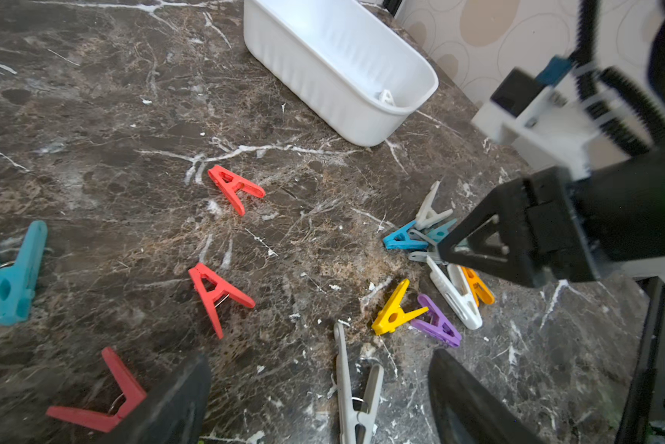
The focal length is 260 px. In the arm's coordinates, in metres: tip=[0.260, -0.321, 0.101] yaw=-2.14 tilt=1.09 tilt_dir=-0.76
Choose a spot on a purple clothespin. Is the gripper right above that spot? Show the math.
Purple clothespin: pixel (440, 329)
Going straight down, the gripper lands at: (267, 381)
Gap right in the image ~ 0.144 m
Gap up in the image ~ 0.038 m
Image right, in the arm's axes = (cos(yaw), sin(yaw)) = (cos(-2.14), sin(-2.14)) = (-0.539, -0.842)
Image up, in the arm's axes = (-sin(yaw), cos(yaw)) = (0.842, -0.539)
Move = gap right * image right + gap up * image up = 0.144 * (-0.539, -0.842) + 0.038 * (0.842, -0.539) = (-0.046, -0.142) m
Target = tip + move = (0.260, -0.321) + (-0.046, -0.142) = (0.214, -0.463) m
Length of the move = sqrt((-0.046)**2 + (-0.142)**2) = 0.149 m
Lined up (within 0.02 m)? 0.149 >= 0.02, so no
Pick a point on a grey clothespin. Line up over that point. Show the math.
Grey clothespin: pixel (362, 417)
Going straight down, the gripper lands at: (267, 381)
Gap right in the image ~ 0.060 m
Gap up in the image ~ -0.018 m
Image right, in the arm's axes = (cos(yaw), sin(yaw)) = (cos(-2.14), sin(-2.14)) = (-0.539, -0.842)
Image up, in the arm's axes = (-sin(yaw), cos(yaw)) = (0.842, -0.539)
Move = gap right * image right + gap up * image up = 0.060 * (-0.539, -0.842) + (-0.018) * (0.842, -0.539) = (-0.047, -0.041) m
Target = tip + move = (0.260, -0.321) + (-0.047, -0.041) = (0.213, -0.362) m
Length of the move = sqrt((-0.047)**2 + (-0.041)**2) = 0.062 m
Already lined up (within 0.02 m)? 0.062 >= 0.02, so no
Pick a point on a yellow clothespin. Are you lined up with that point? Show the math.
Yellow clothespin: pixel (392, 317)
Going straight down, the gripper lands at: (267, 381)
Gap right in the image ~ 0.098 m
Gap up in the image ~ 0.044 m
Image right, in the arm's axes = (cos(yaw), sin(yaw)) = (cos(-2.14), sin(-2.14)) = (-0.539, -0.842)
Image up, in the arm's axes = (-sin(yaw), cos(yaw)) = (0.842, -0.539)
Move = gap right * image right + gap up * image up = 0.098 * (-0.539, -0.842) + 0.044 * (0.842, -0.539) = (-0.016, -0.106) m
Target = tip + move = (0.260, -0.321) + (-0.016, -0.106) = (0.244, -0.427) m
Length of the move = sqrt((-0.016)**2 + (-0.106)**2) = 0.107 m
Lined up (within 0.02 m)? 0.107 >= 0.02, so no
